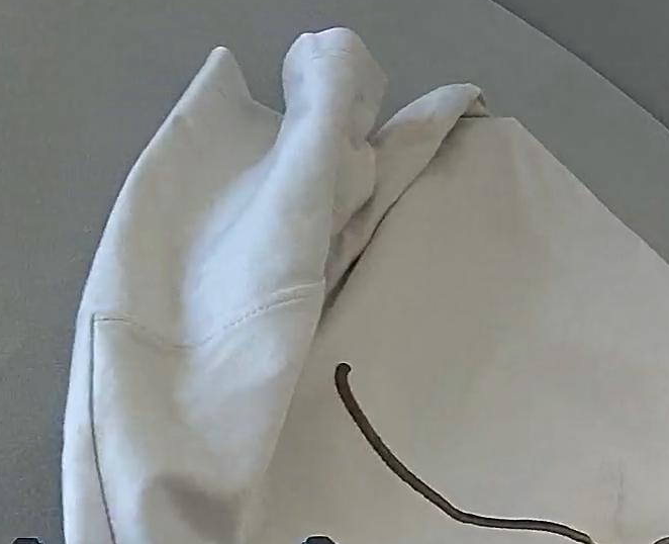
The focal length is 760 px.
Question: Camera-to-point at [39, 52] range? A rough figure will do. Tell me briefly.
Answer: The camera is 283 millimeters from the point at [39, 52].

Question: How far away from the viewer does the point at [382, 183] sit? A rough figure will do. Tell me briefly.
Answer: I'd estimate 310 millimeters.

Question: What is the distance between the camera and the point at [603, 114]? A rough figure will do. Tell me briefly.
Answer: Around 554 millimeters.

